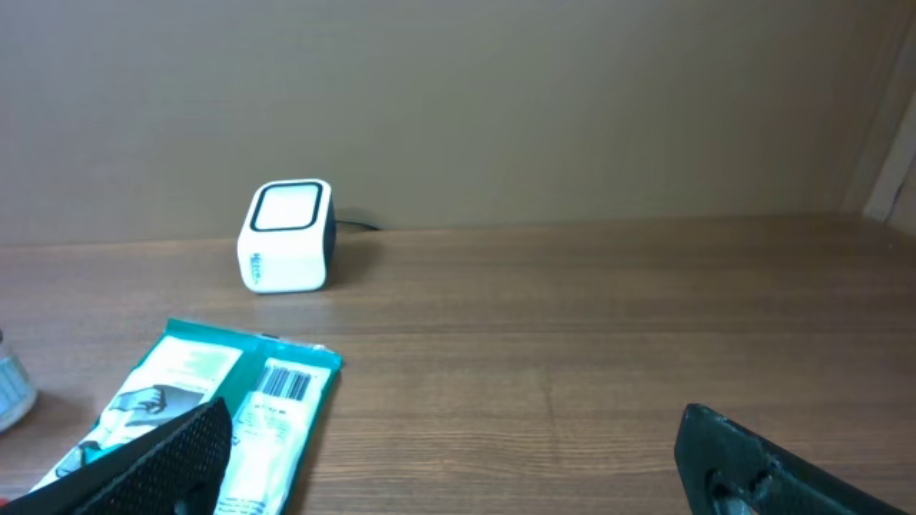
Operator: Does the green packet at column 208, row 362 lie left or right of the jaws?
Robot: Going by the photo, left.
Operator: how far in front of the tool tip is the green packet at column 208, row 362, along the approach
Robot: Roughly 212 millimetres.
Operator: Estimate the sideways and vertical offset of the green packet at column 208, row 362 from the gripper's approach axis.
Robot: The gripper should go 188 millimetres left and 148 millimetres down.
